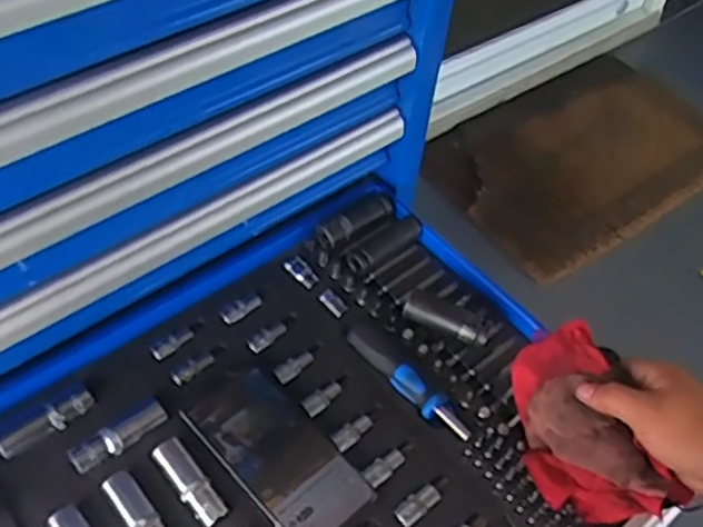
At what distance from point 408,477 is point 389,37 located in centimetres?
36.3

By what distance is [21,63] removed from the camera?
48.3cm

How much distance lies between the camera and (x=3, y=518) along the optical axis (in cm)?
55.1

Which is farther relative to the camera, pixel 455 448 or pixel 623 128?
pixel 623 128

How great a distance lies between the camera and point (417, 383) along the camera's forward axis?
0.639m

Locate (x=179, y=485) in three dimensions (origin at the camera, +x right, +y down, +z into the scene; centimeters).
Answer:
(-13.3, 17.1, 58.0)

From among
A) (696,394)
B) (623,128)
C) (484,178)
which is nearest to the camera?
(696,394)

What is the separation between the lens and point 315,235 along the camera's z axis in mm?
724

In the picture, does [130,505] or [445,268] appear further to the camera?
[445,268]

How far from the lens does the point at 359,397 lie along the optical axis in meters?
0.638

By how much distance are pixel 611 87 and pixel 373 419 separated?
1.509 meters

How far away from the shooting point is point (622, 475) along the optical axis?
22.18 inches

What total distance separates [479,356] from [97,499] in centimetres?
33.6

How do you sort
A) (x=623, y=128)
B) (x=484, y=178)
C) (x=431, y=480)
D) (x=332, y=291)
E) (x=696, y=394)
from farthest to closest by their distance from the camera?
(x=623, y=128) > (x=484, y=178) > (x=332, y=291) > (x=431, y=480) > (x=696, y=394)

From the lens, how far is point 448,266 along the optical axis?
73.3cm

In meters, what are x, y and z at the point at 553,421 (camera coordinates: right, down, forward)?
(0.160, 0.126, 0.597)

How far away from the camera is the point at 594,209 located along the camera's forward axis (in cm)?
157.8

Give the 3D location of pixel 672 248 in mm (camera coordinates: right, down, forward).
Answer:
(662, -31, 1553)

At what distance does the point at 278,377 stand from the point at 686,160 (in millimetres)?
1372

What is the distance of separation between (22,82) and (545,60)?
1505 millimetres

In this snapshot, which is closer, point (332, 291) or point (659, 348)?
point (332, 291)

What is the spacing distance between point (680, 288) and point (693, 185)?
0.970 ft

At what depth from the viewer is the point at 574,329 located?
0.586 meters
